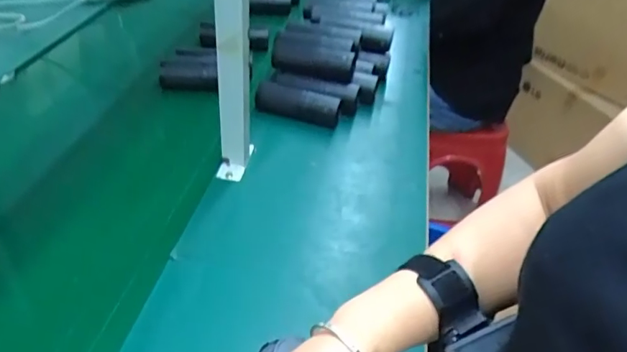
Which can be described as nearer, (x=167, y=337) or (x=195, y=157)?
(x=167, y=337)

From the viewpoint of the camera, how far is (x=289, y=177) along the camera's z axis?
845 mm

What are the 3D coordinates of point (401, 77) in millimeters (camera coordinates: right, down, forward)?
(209, -233, 1182)

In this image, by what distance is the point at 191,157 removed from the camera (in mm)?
1225

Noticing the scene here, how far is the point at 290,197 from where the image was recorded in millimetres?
813

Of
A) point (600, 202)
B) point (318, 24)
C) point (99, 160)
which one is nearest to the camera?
point (600, 202)

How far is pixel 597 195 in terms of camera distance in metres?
0.22

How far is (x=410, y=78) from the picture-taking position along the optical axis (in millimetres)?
1218

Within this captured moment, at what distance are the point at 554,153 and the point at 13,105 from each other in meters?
2.08

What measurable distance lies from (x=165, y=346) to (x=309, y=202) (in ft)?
1.06

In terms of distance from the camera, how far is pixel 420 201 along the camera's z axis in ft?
2.70

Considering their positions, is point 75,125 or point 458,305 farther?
point 75,125

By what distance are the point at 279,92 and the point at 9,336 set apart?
3.373 feet

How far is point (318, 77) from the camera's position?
99.1cm

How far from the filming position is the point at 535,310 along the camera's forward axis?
0.710 feet

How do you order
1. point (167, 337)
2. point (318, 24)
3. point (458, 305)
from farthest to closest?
point (318, 24)
point (167, 337)
point (458, 305)

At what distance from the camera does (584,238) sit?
0.678ft

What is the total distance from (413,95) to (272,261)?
678 millimetres

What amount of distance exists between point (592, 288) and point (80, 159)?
131.5 centimetres

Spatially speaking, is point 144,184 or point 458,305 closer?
point 458,305

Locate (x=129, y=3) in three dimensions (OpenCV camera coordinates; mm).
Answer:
(-601, -566, 1631)

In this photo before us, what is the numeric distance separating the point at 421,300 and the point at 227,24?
0.46m

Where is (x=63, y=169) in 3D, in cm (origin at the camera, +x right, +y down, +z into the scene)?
(-64.9, -1.8, 129.4)
